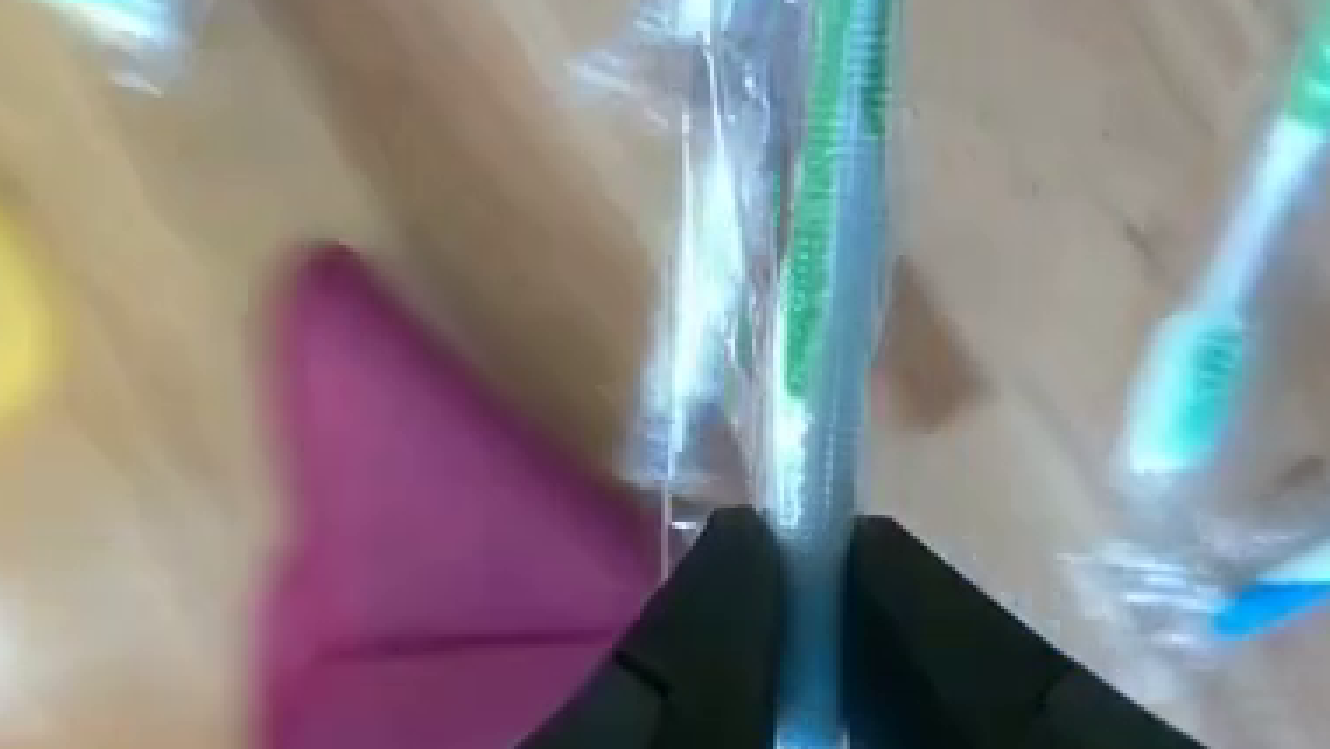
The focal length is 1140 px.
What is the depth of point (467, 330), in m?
0.235
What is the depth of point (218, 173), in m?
0.242
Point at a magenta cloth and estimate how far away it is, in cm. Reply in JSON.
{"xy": [467, 572], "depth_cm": 22.7}
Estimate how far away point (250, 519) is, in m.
0.249
